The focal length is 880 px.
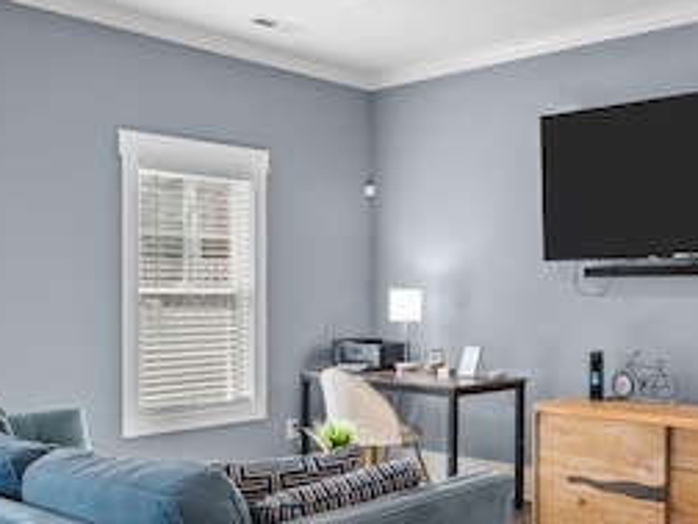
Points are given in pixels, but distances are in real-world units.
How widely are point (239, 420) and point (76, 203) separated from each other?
1491mm

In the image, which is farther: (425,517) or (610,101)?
(610,101)

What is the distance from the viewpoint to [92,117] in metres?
4.82

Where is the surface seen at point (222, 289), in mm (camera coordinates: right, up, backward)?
(-676, -164, -5274)

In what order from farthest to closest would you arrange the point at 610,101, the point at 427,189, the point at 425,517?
the point at 427,189 > the point at 610,101 > the point at 425,517

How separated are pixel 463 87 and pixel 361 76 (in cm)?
81

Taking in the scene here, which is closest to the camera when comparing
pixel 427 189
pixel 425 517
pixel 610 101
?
pixel 425 517

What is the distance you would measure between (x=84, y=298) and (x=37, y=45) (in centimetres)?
123

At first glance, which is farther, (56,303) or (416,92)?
(416,92)

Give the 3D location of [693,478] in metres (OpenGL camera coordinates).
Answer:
(1.48, -0.94, -3.55)

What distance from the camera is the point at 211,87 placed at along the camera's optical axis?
5.27 meters

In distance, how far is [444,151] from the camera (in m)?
5.49

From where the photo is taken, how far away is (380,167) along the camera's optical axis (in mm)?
5931

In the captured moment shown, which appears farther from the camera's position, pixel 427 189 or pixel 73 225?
pixel 427 189

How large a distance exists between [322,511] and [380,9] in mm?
3149

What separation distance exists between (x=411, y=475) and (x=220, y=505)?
0.53 metres

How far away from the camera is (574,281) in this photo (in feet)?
15.5

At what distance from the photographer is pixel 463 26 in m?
4.72

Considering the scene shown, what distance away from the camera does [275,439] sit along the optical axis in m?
5.44

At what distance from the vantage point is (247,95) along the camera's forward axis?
5417 mm

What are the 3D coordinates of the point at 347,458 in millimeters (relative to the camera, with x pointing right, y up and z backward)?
(6, -485, -2189)

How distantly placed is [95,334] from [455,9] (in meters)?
2.44

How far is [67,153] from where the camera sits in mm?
4740
